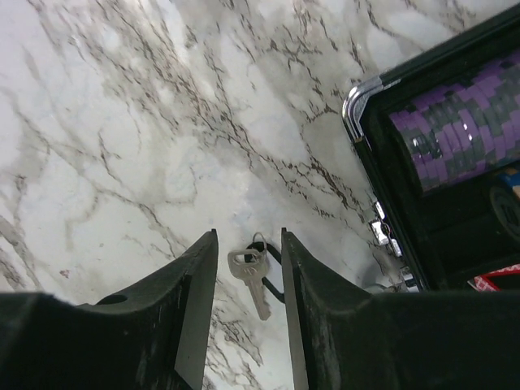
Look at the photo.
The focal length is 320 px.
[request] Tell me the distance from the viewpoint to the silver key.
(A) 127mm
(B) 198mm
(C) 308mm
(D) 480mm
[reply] (B)
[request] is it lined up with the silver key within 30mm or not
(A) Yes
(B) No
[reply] (B)
